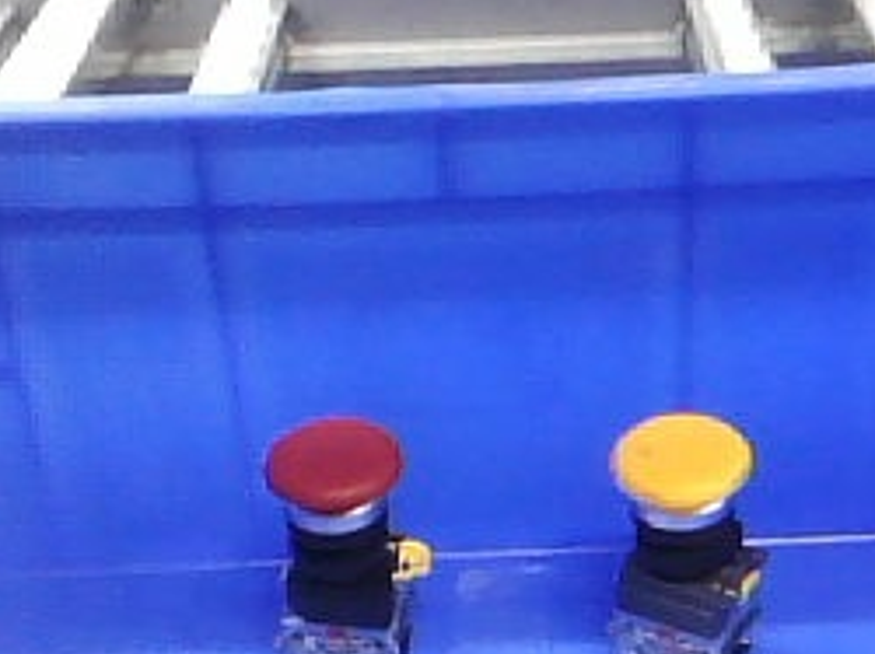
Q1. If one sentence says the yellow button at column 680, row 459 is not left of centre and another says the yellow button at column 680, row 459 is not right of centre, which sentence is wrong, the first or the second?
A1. The second.

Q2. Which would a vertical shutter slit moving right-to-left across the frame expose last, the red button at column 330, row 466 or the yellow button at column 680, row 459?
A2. The red button.

